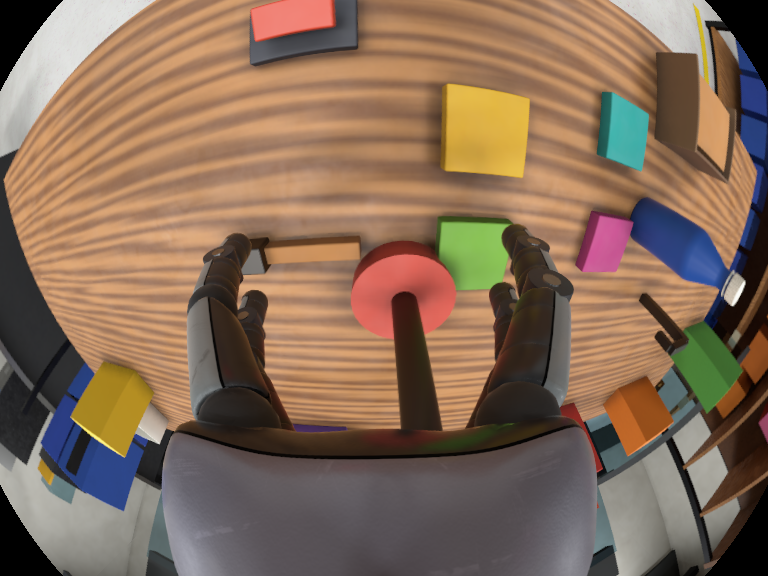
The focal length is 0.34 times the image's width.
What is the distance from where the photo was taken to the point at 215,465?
0.084 ft

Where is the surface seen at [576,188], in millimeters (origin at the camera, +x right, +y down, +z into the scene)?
(208, -107, 213)

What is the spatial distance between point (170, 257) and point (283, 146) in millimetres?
203

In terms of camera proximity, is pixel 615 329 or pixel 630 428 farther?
pixel 630 428

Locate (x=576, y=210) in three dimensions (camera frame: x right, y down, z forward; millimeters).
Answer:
(216, -87, 227)

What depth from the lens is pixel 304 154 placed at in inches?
7.78

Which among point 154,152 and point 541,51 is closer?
point 541,51

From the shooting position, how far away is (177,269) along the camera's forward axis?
254 millimetres

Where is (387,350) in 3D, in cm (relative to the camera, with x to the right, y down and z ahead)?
(0.5, 8.2, 33.5)

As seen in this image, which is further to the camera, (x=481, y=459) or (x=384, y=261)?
(x=384, y=261)

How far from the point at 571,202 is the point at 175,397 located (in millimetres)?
817

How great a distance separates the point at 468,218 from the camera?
228mm

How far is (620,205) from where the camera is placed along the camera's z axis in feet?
0.716

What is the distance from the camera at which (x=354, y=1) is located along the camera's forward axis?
0.112 m

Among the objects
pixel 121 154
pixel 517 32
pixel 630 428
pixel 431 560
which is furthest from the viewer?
pixel 630 428

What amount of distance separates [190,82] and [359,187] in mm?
207

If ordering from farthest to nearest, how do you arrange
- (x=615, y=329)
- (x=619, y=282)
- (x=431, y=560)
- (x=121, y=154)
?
(x=615, y=329)
(x=619, y=282)
(x=121, y=154)
(x=431, y=560)

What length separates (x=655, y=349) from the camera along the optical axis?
0.421 metres

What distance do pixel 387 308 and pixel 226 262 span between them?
0.179 meters

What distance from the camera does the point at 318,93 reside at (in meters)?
0.168

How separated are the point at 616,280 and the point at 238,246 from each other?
457mm

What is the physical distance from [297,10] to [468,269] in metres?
0.270

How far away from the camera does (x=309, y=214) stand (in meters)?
0.230
